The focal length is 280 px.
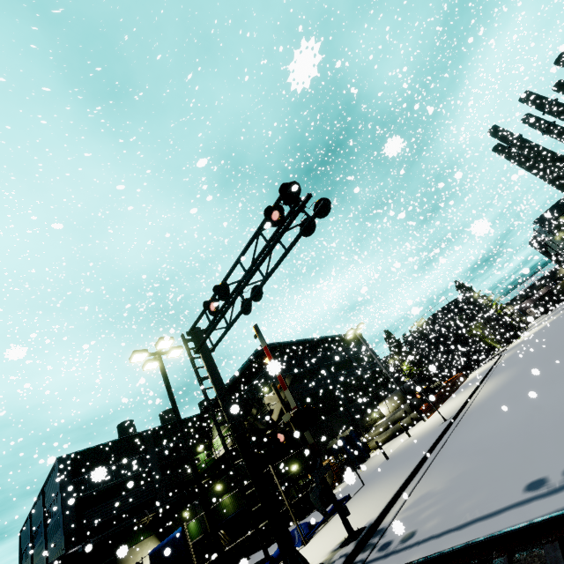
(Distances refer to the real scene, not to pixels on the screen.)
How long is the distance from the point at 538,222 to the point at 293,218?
70.4 meters

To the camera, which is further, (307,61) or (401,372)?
(401,372)

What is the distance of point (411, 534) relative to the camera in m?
7.02

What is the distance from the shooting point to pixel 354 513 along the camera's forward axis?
1107cm

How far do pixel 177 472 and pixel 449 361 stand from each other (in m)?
52.5

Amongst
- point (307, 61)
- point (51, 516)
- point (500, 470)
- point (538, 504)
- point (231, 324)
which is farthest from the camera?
point (51, 516)

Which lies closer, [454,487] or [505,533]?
[505,533]

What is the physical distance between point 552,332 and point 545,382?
22.3 meters

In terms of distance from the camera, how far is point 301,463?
2489 centimetres

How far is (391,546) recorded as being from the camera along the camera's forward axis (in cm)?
710

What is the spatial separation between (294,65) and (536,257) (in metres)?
16.7

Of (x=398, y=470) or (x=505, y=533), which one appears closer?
(x=505, y=533)

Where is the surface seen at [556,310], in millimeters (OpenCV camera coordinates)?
(60688, 6332, 62344)

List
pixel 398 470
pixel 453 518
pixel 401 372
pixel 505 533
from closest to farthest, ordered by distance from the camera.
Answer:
pixel 505 533 < pixel 453 518 < pixel 398 470 < pixel 401 372

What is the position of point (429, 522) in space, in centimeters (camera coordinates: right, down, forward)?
(367, 597, 702)

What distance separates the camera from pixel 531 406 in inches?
408

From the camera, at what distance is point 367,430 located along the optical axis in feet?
110

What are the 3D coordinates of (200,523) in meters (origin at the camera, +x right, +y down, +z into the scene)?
(-7.28, 21.61, 25.19)

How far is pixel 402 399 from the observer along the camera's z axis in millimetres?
34469

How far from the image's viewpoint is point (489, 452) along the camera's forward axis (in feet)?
28.9

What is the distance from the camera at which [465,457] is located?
9789 millimetres

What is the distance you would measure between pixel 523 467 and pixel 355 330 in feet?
73.9

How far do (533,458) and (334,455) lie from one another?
23373 millimetres
